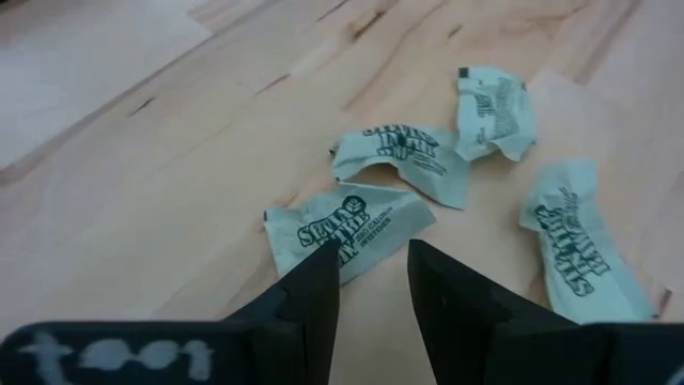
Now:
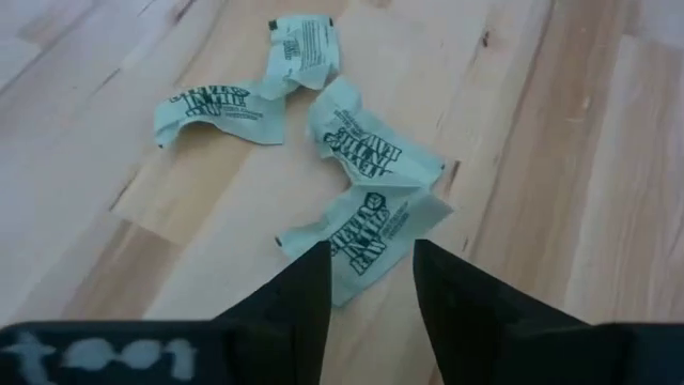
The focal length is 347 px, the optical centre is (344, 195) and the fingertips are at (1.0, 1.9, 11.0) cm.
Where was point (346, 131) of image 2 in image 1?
[562, 214]
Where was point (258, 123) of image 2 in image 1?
[442, 179]
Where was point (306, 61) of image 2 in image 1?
[500, 123]
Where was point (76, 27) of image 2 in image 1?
[248, 20]
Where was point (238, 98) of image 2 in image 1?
[430, 148]
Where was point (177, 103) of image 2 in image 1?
[371, 137]
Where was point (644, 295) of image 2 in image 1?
out of view
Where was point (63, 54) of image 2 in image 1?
[232, 43]
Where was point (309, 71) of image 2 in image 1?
[511, 138]
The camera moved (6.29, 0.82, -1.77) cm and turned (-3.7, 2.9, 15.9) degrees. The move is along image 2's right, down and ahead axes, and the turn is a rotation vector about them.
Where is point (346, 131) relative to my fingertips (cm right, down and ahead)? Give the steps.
Same point in image 1: (562, 214)
Lens distortion: small
Corrected for the turn = (562, 214) rotated by (3.7, -2.9, -15.9) degrees = (533, 135)
Parallax in x = 533 - 346 = 187 px
Pixels from centre = 533 - 344 = 189 px
Depth = (focal length * move right - pixels from centre * move ahead) / parallax = (347 * 6.29 - 189 * (-1.77)) / 187 = (2182.63 - (-334.53)) / 187 = 2517.16 / 187 = 13.5 cm
Right of the camera = (x - centre x) * depth / focal length = (346 - 344) * 13.5 / 347 = 0.1 cm
Down from the camera = (y - centre y) * depth / focal length = (131 - 195) * 13.5 / 347 = -2.5 cm
Offset = (right, down, depth) - fingertips = (0.1, -2.5, 13.5) - (1.0, 1.9, 11.0) = (-0.9, -4.4, 2.5) cm
Would closing now pinch that exact spot? no
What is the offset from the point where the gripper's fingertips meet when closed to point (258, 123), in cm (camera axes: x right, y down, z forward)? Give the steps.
Same point in image 1: (442, 179)
Lens distortion: small
Corrected for the turn = (442, 179) rotated by (3.7, -2.9, -15.9) degrees = (413, 133)
Parallax in x = 413 - 258 = 155 px
Pixels from centre = 413 - 344 = 69 px
Depth = (focal length * move right - pixels from centre * move ahead) / parallax = (347 * 6.29 - 69 * (-1.77)) / 155 = (2182.63 - (-122.13)) / 155 = 2304.76 / 155 = 14.9 cm
Right of the camera = (x - centre x) * depth / focal length = (258 - 344) * 14.9 / 347 = -3.7 cm
Down from the camera = (y - centre y) * depth / focal length = (123 - 195) * 14.9 / 347 = -3.1 cm
Offset = (right, down, depth) - fingertips = (-3.7, -3.1, 14.9) - (1.0, 1.9, 11.0) = (-4.7, -5.0, 3.9) cm
Would closing now pinch that exact spot? no
